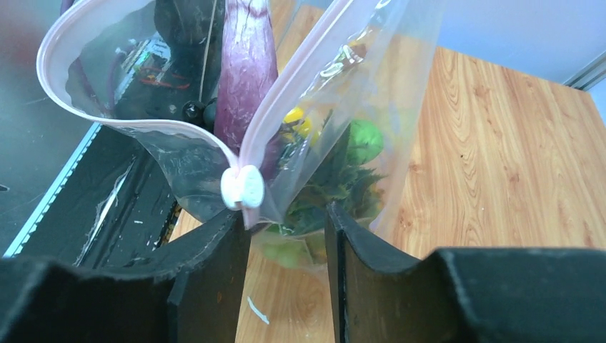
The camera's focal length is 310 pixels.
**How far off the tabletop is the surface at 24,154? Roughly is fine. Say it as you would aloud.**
zero inches

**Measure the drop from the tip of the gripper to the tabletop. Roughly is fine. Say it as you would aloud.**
eight inches

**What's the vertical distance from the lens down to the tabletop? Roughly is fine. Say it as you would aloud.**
fourteen inches

